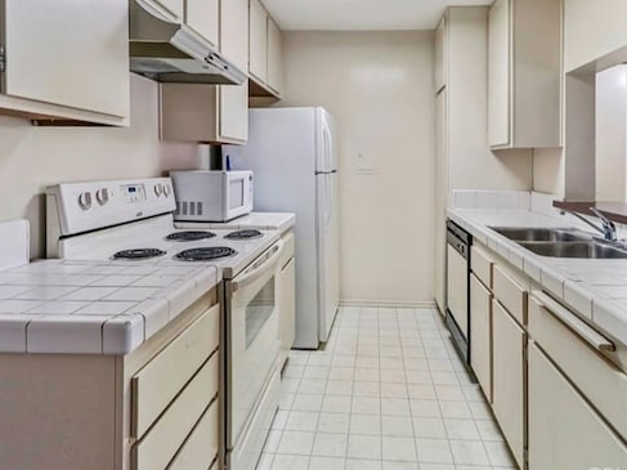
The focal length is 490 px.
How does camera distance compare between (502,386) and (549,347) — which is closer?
(549,347)

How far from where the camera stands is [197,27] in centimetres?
220

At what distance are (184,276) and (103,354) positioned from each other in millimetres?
412

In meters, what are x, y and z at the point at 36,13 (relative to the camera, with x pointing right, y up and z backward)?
(-0.63, 0.51, -1.16)

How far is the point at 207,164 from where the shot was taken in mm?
3276

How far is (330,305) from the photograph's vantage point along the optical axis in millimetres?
3493

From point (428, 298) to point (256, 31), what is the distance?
249 centimetres

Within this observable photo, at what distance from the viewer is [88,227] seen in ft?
5.88

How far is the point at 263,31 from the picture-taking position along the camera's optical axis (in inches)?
134

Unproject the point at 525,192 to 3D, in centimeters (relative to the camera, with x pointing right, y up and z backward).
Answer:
(152, 30, -340)

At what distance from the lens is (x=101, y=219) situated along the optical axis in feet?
6.14

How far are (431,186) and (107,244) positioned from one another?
2.84m

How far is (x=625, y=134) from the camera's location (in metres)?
2.83

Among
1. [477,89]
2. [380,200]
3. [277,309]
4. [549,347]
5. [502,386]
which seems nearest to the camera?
[549,347]

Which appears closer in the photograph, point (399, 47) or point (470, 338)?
point (470, 338)

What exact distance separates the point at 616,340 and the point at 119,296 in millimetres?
1113

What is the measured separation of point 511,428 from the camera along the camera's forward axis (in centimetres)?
184

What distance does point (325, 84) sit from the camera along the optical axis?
4080 millimetres

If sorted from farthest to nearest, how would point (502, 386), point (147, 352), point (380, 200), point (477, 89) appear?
point (380, 200)
point (477, 89)
point (502, 386)
point (147, 352)

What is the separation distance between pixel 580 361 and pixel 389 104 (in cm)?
318

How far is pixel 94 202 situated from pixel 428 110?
295 cm

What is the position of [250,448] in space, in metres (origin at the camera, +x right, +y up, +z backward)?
(-0.23, -0.78, -1.83)

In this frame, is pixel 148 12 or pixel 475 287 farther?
pixel 475 287
